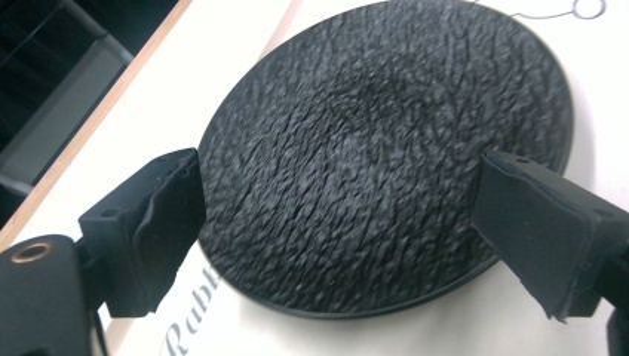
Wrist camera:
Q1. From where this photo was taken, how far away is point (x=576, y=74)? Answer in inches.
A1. 6.5 in

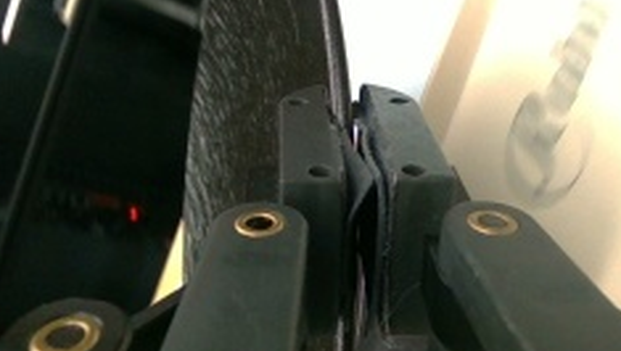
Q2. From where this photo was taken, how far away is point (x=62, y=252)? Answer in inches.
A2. 60.6 in

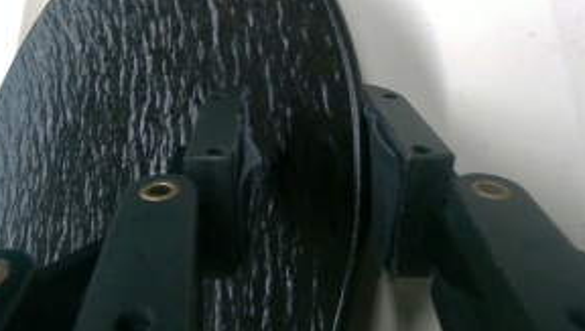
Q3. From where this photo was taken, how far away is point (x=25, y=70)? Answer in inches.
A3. 7.6 in

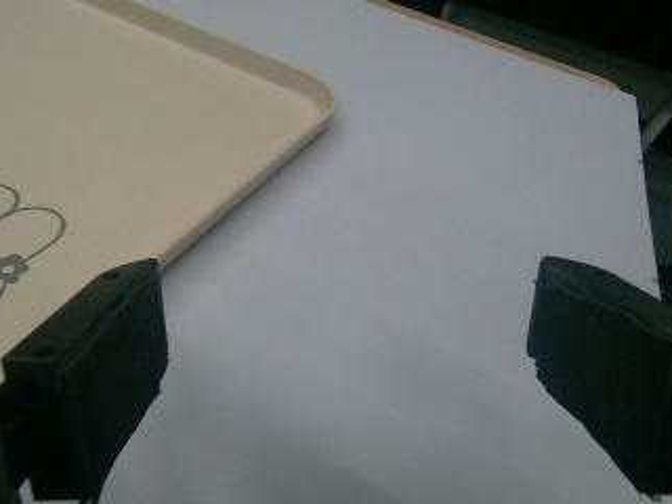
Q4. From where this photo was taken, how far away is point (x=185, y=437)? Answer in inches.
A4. 4.8 in

